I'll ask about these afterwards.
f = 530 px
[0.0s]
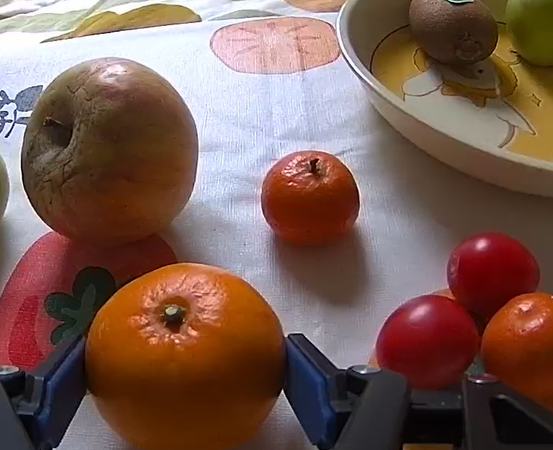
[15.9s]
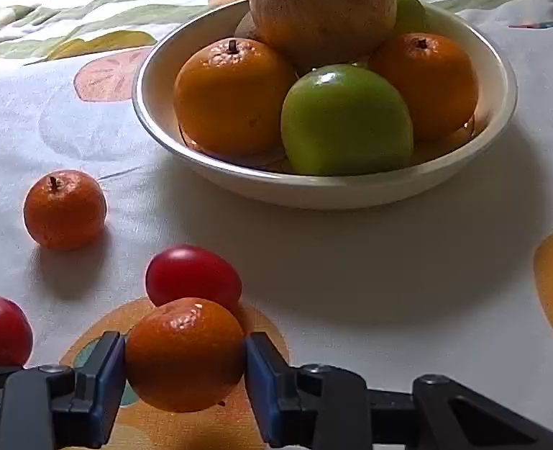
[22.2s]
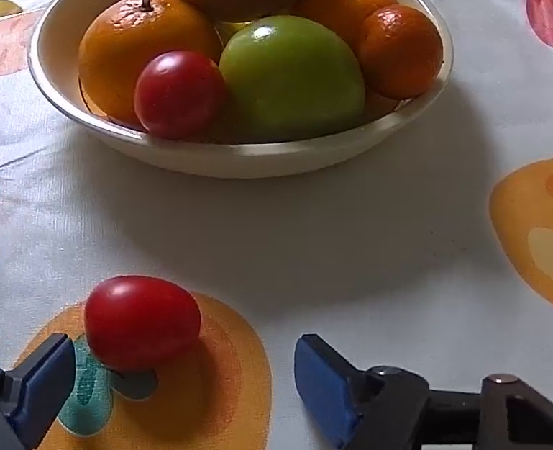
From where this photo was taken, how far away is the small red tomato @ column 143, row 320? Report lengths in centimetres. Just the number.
15.0
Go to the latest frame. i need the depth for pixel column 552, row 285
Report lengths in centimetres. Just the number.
19.5
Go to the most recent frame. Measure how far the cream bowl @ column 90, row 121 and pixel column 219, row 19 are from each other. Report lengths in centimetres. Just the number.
7.5
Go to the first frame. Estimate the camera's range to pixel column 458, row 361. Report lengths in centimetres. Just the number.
16.2
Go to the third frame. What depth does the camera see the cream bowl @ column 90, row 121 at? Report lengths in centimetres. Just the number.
18.5
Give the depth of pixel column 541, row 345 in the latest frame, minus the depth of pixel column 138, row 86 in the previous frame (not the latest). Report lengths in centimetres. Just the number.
-8.5
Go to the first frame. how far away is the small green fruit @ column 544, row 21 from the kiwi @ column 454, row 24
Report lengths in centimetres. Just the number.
6.4
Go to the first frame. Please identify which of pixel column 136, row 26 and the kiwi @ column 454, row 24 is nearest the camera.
kiwi @ column 454, row 24
